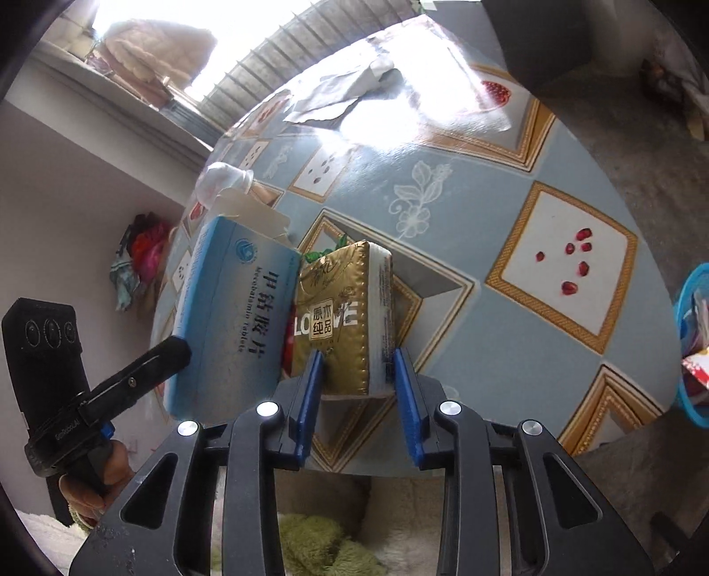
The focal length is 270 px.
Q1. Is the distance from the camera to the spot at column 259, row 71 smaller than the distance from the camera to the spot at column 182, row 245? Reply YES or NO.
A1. NO.

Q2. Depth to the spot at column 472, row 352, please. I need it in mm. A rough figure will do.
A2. 115

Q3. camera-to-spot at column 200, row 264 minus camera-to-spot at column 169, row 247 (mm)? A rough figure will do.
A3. -878

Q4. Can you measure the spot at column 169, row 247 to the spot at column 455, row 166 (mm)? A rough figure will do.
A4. 1293

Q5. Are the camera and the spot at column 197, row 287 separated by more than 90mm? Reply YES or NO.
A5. YES.

